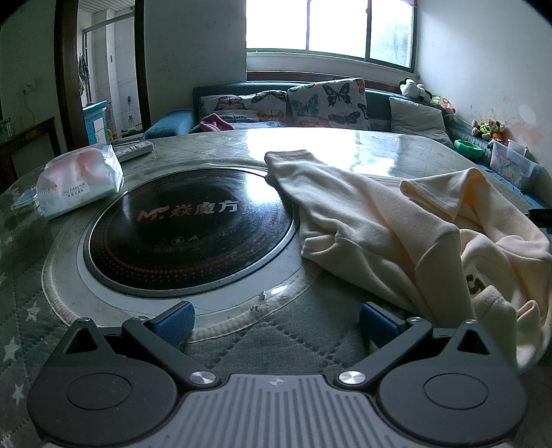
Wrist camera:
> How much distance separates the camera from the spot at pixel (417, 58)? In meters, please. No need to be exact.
2.21
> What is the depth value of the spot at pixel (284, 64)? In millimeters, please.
2144
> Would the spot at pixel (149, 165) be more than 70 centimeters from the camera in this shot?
No
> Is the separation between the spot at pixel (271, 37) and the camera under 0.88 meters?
No
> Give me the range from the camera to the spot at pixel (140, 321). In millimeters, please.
92
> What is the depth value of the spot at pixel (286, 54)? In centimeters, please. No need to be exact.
208
